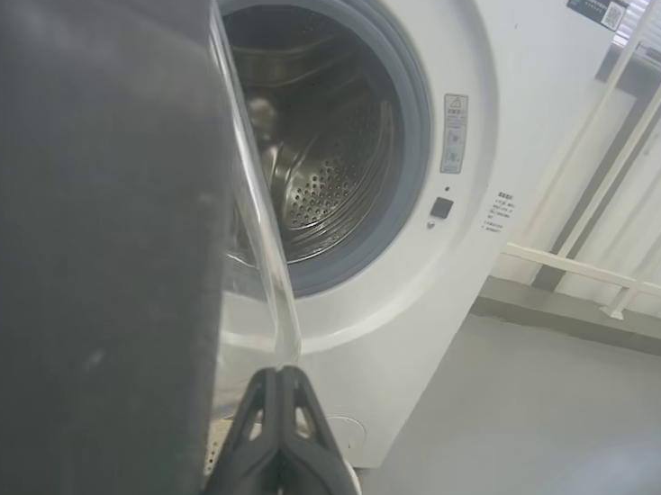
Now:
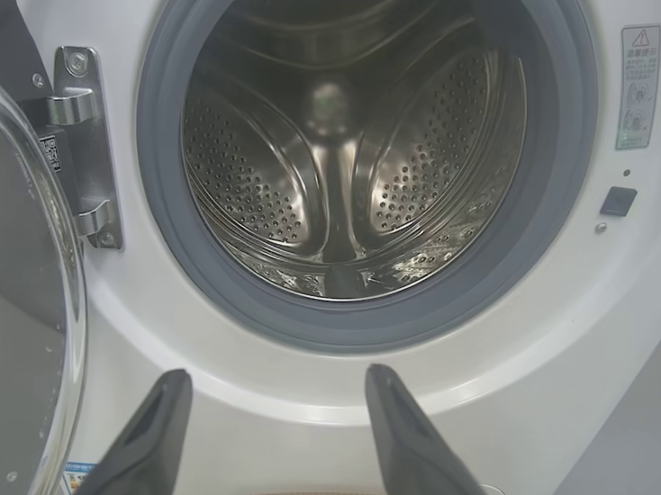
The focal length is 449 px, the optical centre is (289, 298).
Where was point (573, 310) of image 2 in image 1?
[411, 282]
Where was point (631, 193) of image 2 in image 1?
[449, 202]
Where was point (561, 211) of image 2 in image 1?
[405, 209]
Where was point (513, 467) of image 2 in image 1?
[367, 407]
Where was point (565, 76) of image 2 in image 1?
[409, 118]
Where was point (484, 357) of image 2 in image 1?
[350, 313]
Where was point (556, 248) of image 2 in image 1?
[401, 236]
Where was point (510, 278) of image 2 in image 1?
[370, 254]
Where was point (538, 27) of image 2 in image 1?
[394, 84]
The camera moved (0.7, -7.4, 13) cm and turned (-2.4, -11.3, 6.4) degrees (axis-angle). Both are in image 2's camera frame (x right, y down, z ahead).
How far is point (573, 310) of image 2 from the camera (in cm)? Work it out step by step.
Same point in image 1: (411, 282)
Lens distortion: small
With the camera's turn undone = (411, 282) rotated by (2.4, 11.3, -6.4) degrees = (509, 241)
Disparity in y = 241 - 310 = -69 px
Pixels from centre = 241 - 298 = -57 px
Depth = (focal length × move down - pixels from centre × move ahead) / disparity = (449 × (-7.4) - (-57) × 13) / (-69) = (-3322.6 - (-741)) / (-69) = -2581.6 / (-69) = 37.4 cm
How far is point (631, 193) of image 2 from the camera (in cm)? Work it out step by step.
Same point in image 1: (449, 202)
Lens distortion: too large to triangulate
Estimated depth ≈ 32.7 cm
